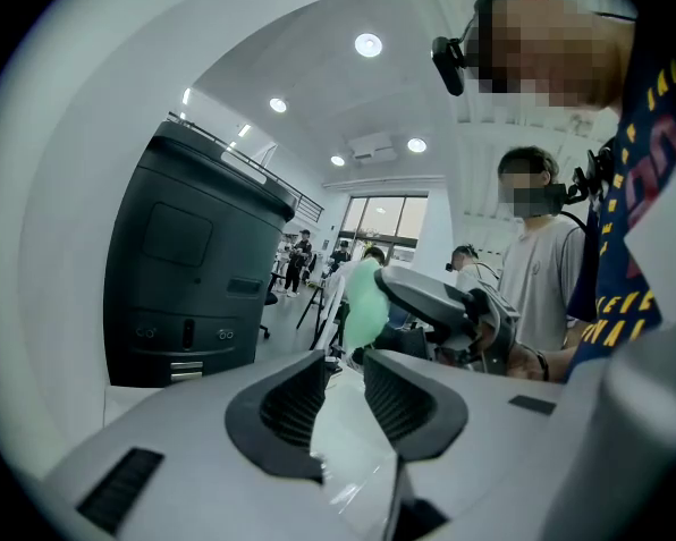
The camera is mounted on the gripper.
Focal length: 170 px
Between the soap @ x=363, y=301 and the surface at x=318, y=174, which is at greater depth? Answer: the surface at x=318, y=174
Find which of the surface at x=268, y=230 and the surface at x=447, y=153 lies farther from the camera. Answer: the surface at x=447, y=153
I'd like the distance from the camera to the surface at x=402, y=411. Give it in m. Answer: 0.070m
Quick one: depth of the surface at x=458, y=221 (m)? Answer: 2.578m
Which of these is closer to the viewer: the surface at x=442, y=278 or the surface at x=246, y=170? Answer: the surface at x=246, y=170
Let me check the distance from the surface at x=268, y=230 to the surface at x=442, y=278. Give it in m. Answer: 4.604m
